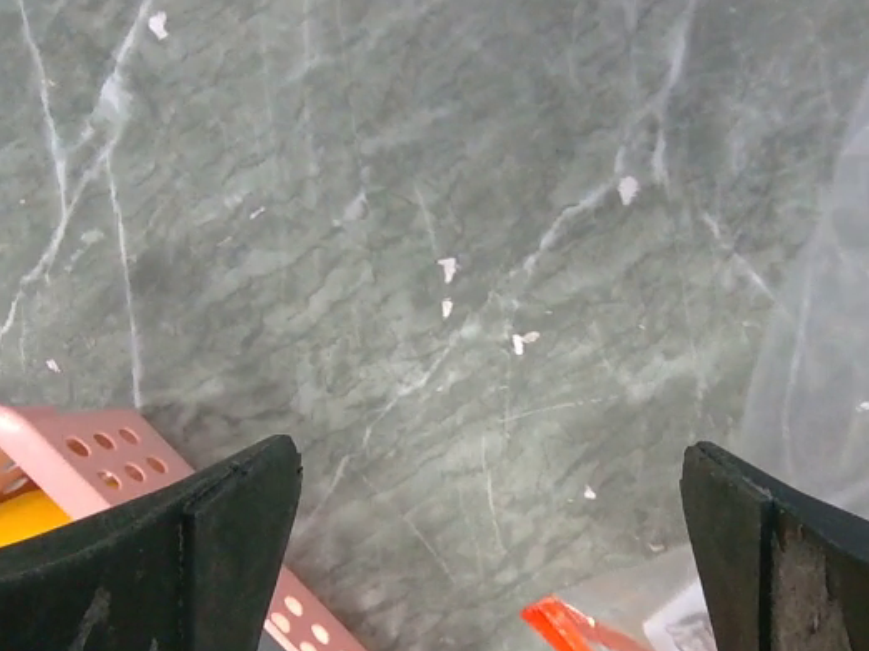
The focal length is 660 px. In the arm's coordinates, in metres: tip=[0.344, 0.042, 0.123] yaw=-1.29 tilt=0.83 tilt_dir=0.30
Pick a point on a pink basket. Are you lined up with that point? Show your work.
Pink basket: pixel (94, 462)
Where the gripper would land if it went straight down: (512, 401)
Offset right in the image ≈ -0.125 m
Offset up in the image ≈ -0.012 m
Image right, in the arm's axes = (cos(yaw), sin(yaw)) = (cos(-1.29), sin(-1.29)) = (0.277, -0.961)
Image up, in the arm's axes = (-sin(yaw), cos(yaw)) = (0.961, 0.277)
Move = offset right × image right + offset up × image up = -0.125 × (0.277, -0.961) + (-0.012) × (0.961, 0.277) = (-0.046, 0.117) m
Goal = tip + move = (0.344, 0.042) + (-0.046, 0.117) = (0.298, 0.159) m
Distance to move = √((-0.046)² + 0.117²) = 0.126 m
Lined up (within 0.02 m)? 0.126 ≥ 0.02, so no
